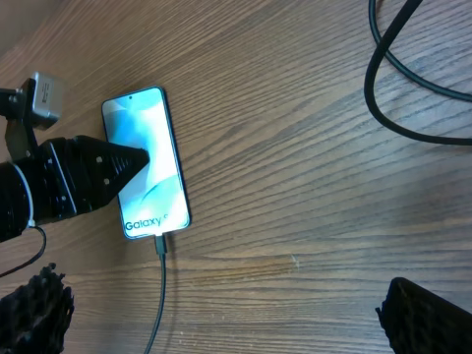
Distance from the fingertips to the phone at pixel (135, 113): 316 millimeters.
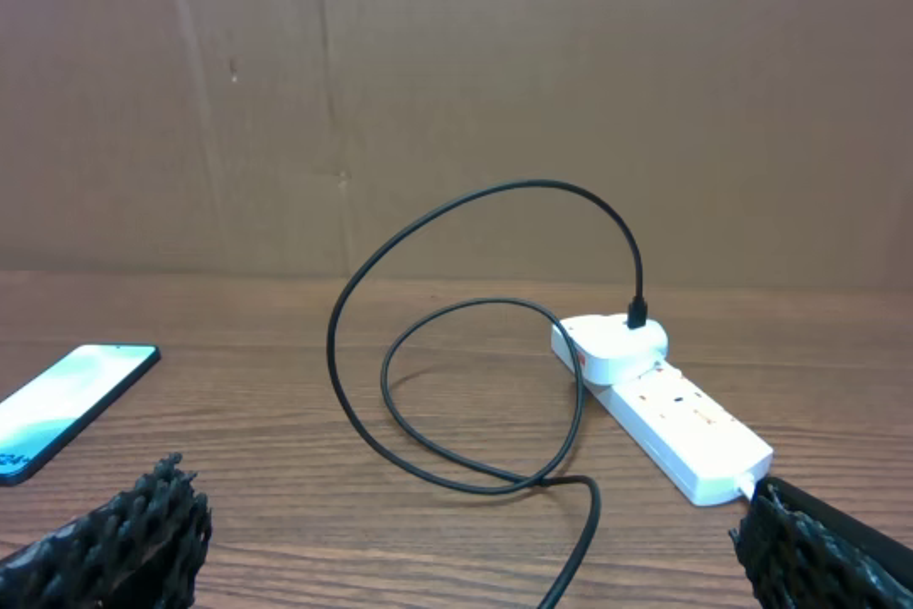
Distance from the fingertips to the phone: 424 millimeters.
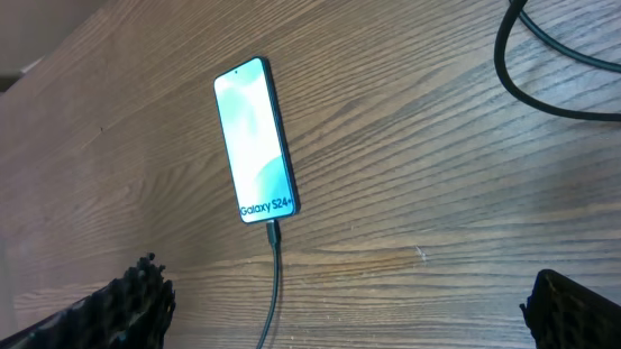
Distance from the fingertips to the phone: 296 millimeters.
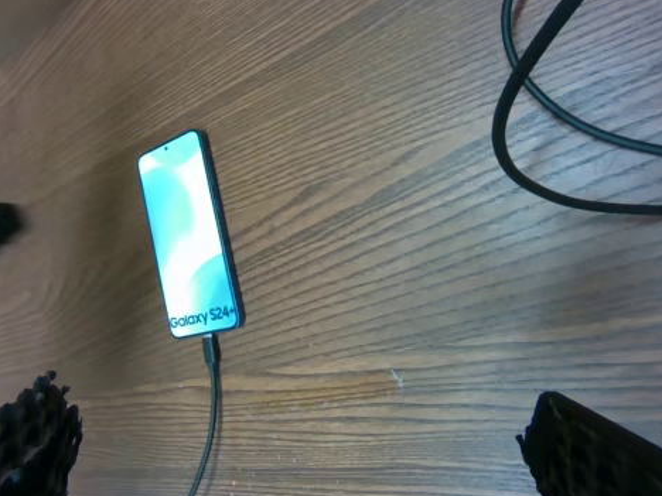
Distance from the fingertips to the phone: 283 millimeters.
